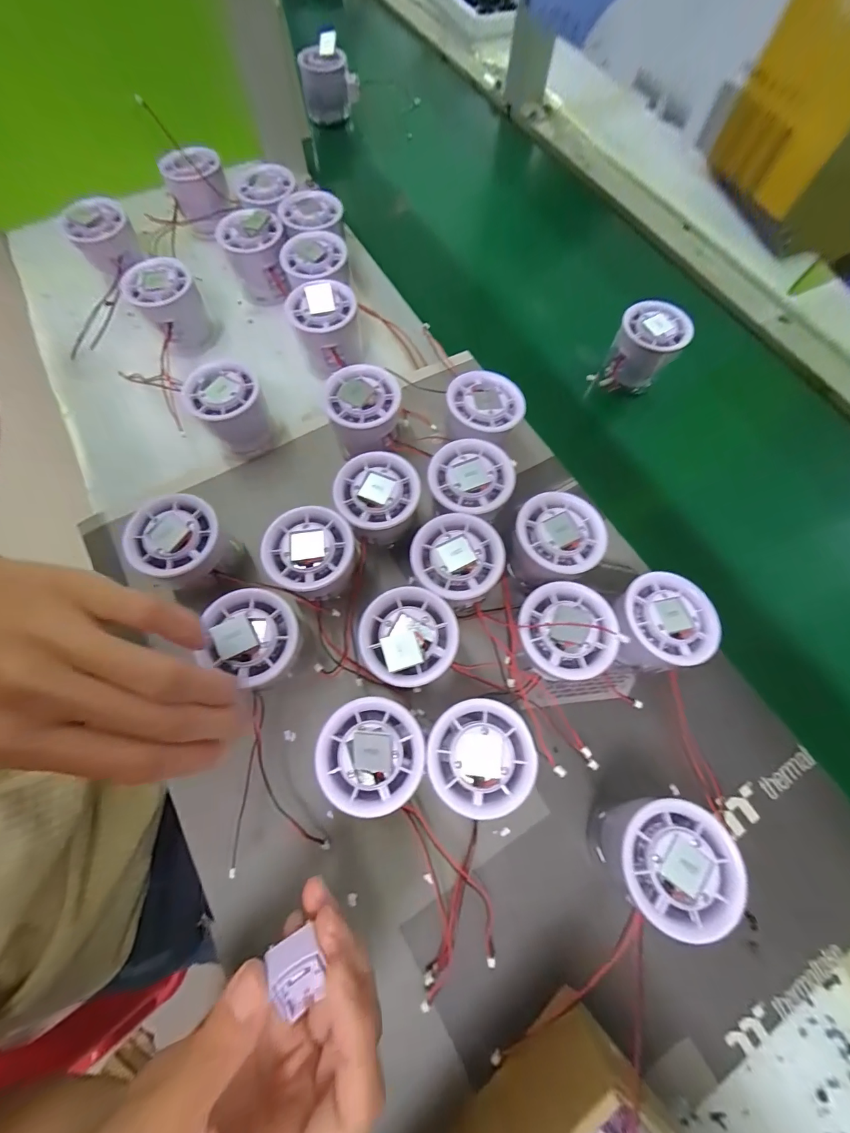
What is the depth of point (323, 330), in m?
0.324
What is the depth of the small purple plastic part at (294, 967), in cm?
15.2
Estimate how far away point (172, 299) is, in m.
0.339
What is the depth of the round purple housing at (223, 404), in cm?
32.8
